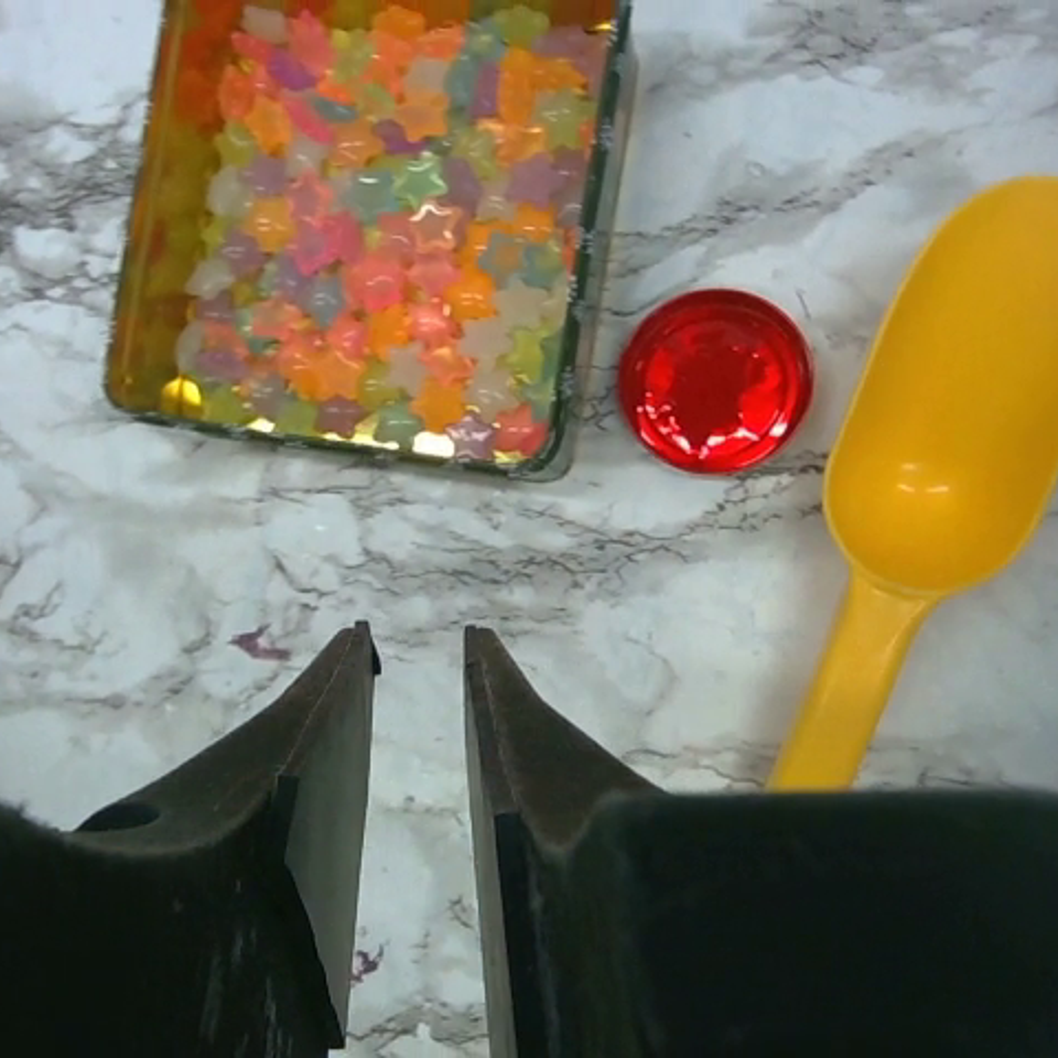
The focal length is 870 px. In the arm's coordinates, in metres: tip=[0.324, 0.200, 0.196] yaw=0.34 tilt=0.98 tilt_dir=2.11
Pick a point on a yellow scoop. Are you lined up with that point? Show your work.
Yellow scoop: pixel (995, 347)
Where the gripper would land if lowered vertically: (574, 622)
Gap right in the picture ≈ 0.129 m
Gap up in the picture ≈ 0.076 m
Picture right, in the arm's axes = (cos(yaw), sin(yaw)) = (cos(0.34), sin(0.34)) = (0.943, 0.333)
Picture up, in the arm's axes = (-sin(yaw), cos(yaw)) = (-0.333, 0.943)
Move = gap right · picture right + gap up · picture up = 0.129 · (0.943, 0.333) + 0.076 · (-0.333, 0.943) = (0.096, 0.115) m
Goal = tip + move = (0.324, 0.200) + (0.096, 0.115) = (0.420, 0.315) m
Distance to move = √(0.096² + 0.115²) = 0.150 m
Lined up (within 0.02 m)? 0.150 ≥ 0.02, so no
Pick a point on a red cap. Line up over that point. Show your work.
Red cap: pixel (715, 369)
Where the gripper would land if lowered vertically: (574, 622)
Gap right in the picture ≈ 0.054 m
Gap up in the picture ≈ 0.089 m
Picture right, in the arm's axes = (cos(yaw), sin(yaw)) = (cos(0.34), sin(0.34)) = (0.943, 0.333)
Picture up, in the arm's axes = (-sin(yaw), cos(yaw)) = (-0.333, 0.943)
Move = gap right · picture right + gap up · picture up = 0.054 · (0.943, 0.333) + 0.089 · (-0.333, 0.943) = (0.021, 0.102) m
Goal = tip + move = (0.324, 0.200) + (0.021, 0.102) = (0.345, 0.302) m
Distance to move = √(0.021² + 0.102²) = 0.104 m
Lined up already (within 0.02 m)? 0.104 ≥ 0.02, so no
